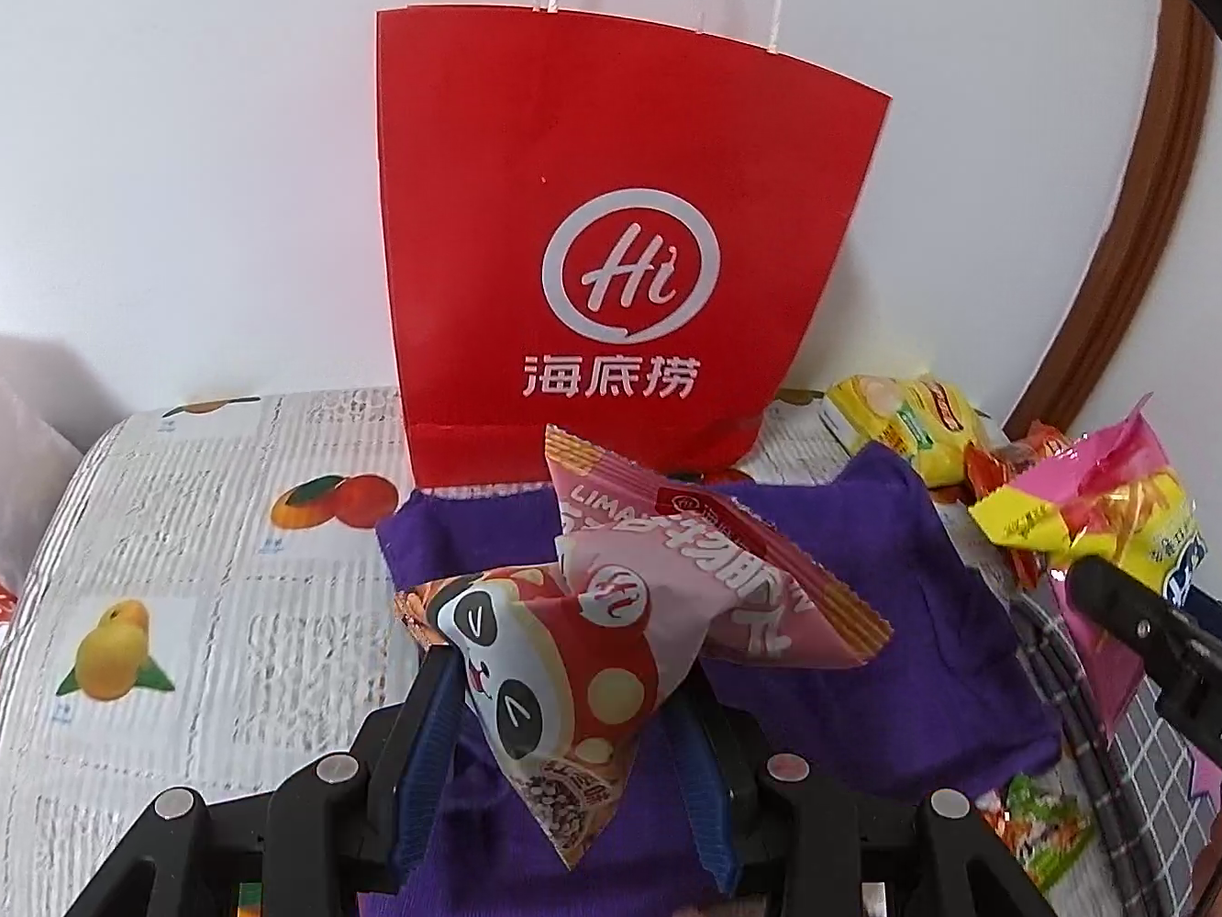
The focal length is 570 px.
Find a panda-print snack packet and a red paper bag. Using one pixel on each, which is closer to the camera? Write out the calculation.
Panda-print snack packet: pixel (669, 574), depth ≈ 9.1 cm
Red paper bag: pixel (617, 208), depth ≈ 21.6 cm
Comparison: 9.1 < 21.6
Closer: panda-print snack packet
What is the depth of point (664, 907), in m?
0.17
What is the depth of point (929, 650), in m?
0.28
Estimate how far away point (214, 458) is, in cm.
34.7
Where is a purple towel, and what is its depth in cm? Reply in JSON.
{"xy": [944, 710], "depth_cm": 25.9}
